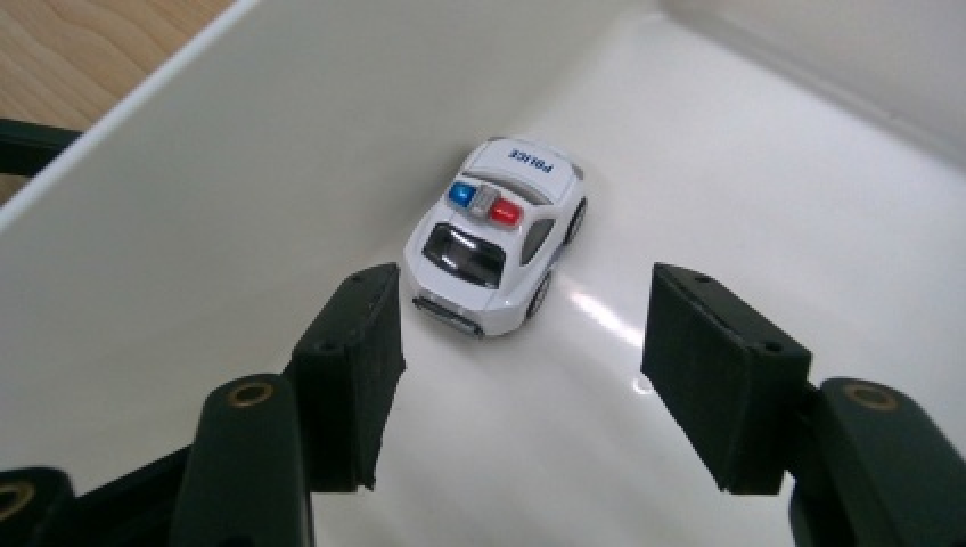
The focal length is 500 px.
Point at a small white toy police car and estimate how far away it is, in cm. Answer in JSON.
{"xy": [495, 240], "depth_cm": 13.1}
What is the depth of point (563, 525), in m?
0.140
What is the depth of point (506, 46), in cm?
14.9
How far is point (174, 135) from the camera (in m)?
0.094
